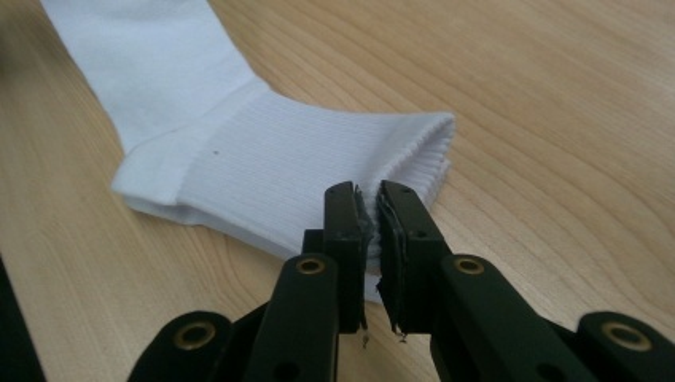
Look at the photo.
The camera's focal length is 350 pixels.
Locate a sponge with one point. Not in this picture.
How far off is the point at [599, 287] from whoever took this picture? Answer in m. Number only. 0.131
